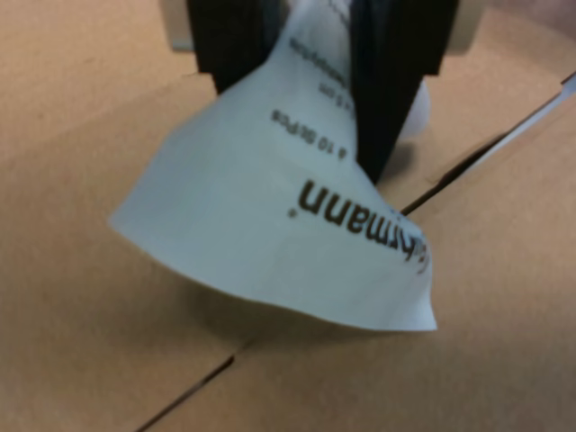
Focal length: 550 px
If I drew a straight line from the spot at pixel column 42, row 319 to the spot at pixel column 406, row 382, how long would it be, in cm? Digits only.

7.1

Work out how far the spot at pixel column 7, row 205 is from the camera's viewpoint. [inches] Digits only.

5.0

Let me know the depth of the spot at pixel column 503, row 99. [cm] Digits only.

15.8

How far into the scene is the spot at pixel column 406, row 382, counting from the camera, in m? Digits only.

0.104

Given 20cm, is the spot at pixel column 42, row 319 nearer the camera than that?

yes

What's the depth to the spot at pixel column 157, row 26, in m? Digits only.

0.174

